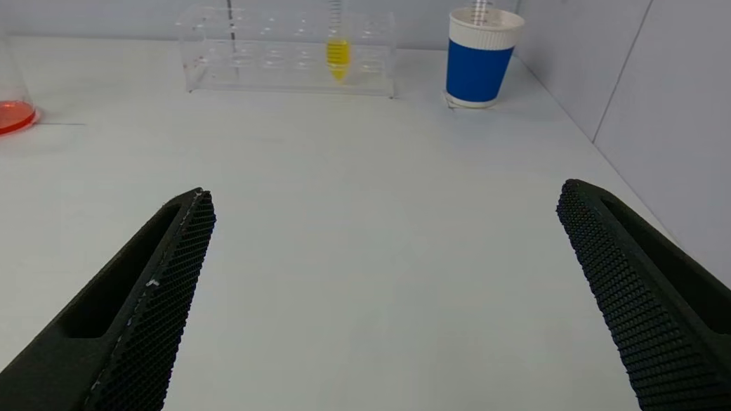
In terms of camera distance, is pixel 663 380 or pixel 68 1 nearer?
pixel 663 380

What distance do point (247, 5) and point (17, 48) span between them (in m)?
0.313

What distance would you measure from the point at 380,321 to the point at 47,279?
0.213 m

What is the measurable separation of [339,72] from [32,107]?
0.317 meters

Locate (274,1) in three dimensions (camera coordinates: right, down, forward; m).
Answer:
(-0.127, -0.281, 0.633)

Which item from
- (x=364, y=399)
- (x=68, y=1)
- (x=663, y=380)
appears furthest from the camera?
(x=68, y=1)

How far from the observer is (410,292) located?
293 millimetres

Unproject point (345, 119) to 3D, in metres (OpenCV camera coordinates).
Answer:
(-0.021, -0.090, 0.481)

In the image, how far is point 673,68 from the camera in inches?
14.27

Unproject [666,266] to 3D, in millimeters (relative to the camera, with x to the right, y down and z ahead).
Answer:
(62, 13, 96)

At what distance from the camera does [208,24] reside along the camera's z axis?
0.497 metres

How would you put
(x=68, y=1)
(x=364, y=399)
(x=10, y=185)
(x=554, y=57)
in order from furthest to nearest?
(x=68, y=1)
(x=554, y=57)
(x=10, y=185)
(x=364, y=399)

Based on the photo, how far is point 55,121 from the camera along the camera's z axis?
445 millimetres

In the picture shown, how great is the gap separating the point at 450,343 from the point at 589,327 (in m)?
0.089

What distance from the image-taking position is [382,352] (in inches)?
10.09

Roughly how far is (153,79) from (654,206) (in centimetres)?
53.5

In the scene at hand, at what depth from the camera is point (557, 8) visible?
0.552 meters

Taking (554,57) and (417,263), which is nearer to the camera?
(417,263)

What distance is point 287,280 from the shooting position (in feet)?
0.968

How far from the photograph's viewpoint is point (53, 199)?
1.134 ft

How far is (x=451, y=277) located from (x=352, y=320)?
75mm

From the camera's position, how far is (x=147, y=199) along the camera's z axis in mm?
354

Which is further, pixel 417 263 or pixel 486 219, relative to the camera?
pixel 486 219
